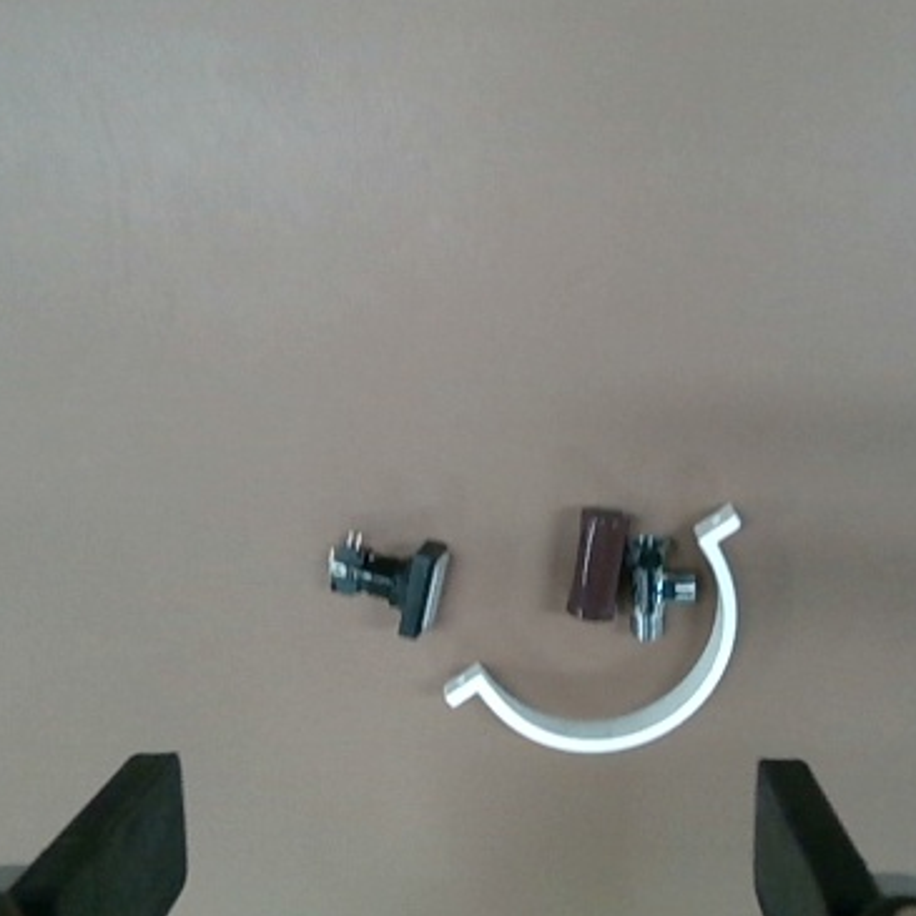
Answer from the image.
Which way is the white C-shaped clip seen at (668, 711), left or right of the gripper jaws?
right
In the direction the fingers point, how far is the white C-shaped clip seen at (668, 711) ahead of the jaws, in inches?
15.6
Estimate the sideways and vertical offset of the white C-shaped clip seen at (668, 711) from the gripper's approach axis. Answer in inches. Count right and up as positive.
3.6, -5.1
